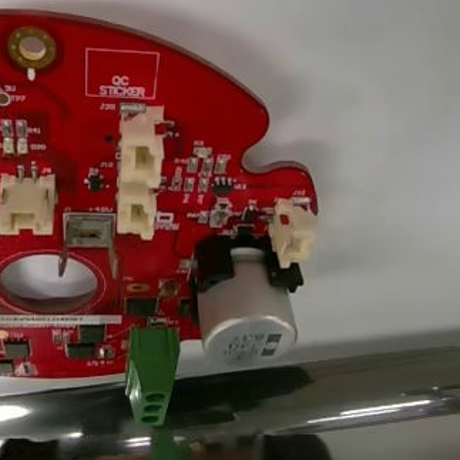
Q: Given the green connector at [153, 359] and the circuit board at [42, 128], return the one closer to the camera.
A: circuit board
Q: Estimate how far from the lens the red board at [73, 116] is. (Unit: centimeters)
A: 7.7
